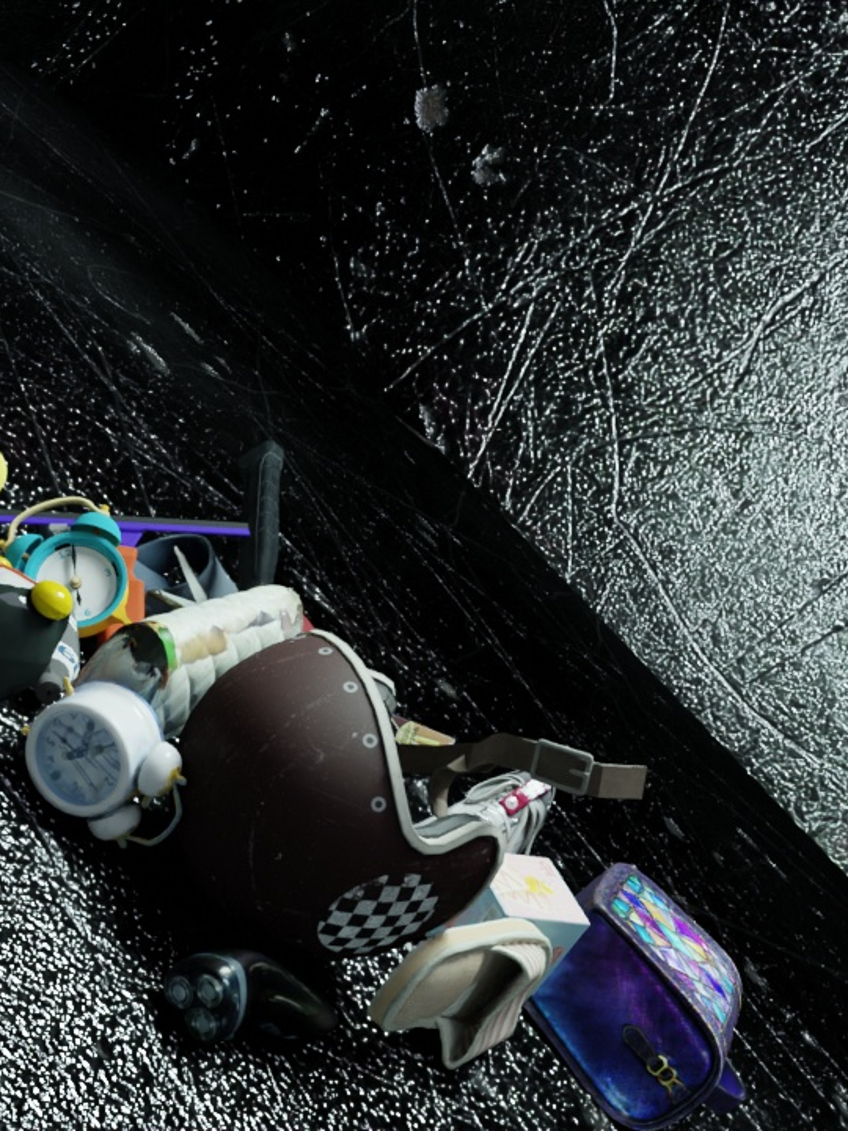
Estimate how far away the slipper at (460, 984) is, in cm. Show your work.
Opposite edges: (532, 923), (445, 1068)
Physical span parallel to the image plane: about 12.8 cm
Apparent span = sqrt((532 - 445)^2 + (1068 - 923)^2) = 169 px
Focal length: about 1440 px
Depth = focal length * physical span / apparent span = 1440 * 12.8 / 169 = 109.1 cm
